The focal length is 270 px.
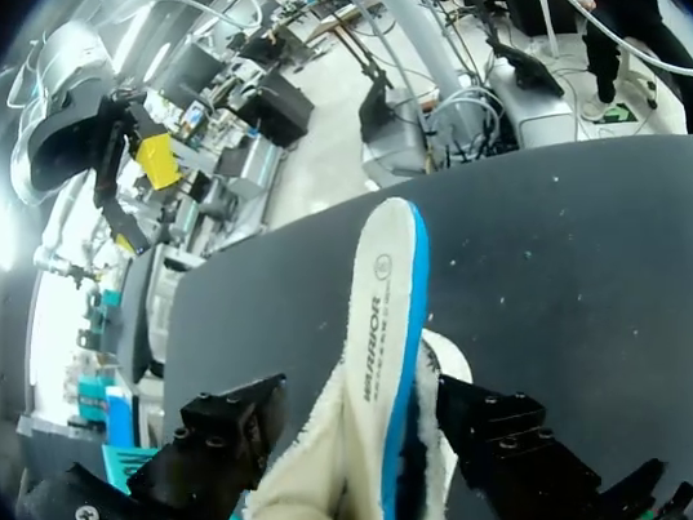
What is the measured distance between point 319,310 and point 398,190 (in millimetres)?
127

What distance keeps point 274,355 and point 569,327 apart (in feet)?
0.832

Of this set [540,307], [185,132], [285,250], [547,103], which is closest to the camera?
[540,307]

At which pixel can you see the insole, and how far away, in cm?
(386, 329), 8.0 cm

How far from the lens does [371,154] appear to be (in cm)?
93.4

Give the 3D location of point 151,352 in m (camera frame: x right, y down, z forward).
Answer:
(-0.824, 0.358, 0.876)

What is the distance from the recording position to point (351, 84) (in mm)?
1971

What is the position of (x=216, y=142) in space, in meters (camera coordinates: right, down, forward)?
(-1.452, -1.327, 2.587)

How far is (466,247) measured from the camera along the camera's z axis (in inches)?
6.95

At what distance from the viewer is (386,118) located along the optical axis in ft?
3.110

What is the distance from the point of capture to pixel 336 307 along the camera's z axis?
228 millimetres

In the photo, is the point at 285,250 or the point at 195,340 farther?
the point at 195,340

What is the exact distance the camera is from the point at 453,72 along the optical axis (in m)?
0.714

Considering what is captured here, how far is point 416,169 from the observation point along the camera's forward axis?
93.9 cm

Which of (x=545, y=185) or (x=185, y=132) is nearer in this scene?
(x=545, y=185)

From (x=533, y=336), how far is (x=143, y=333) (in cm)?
122.6

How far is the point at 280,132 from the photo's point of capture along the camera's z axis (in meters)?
1.964

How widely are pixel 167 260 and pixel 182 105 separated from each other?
58.80 inches
